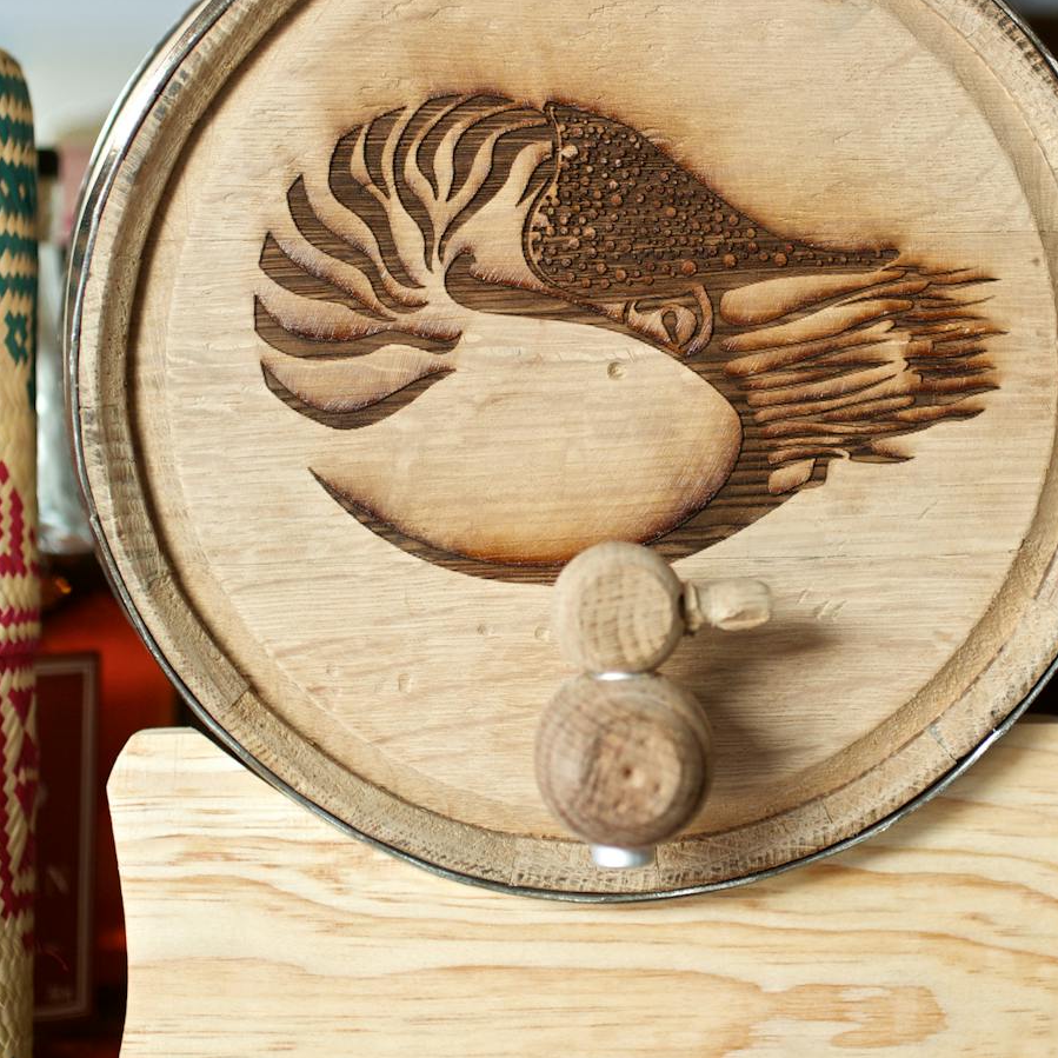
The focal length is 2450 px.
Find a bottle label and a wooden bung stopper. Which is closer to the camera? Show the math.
Bottle label: pixel (66, 836), depth ≈ 55.5 cm
Wooden bung stopper: pixel (625, 709), depth ≈ 42.3 cm
Compare the depths: 42.3 < 55.5
Answer: wooden bung stopper
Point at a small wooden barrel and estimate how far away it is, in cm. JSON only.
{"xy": [604, 335], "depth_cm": 45.8}
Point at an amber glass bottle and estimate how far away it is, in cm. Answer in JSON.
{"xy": [74, 717], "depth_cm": 55.7}
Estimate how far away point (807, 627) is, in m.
0.46
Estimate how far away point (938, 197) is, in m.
0.46
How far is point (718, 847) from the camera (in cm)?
45.7
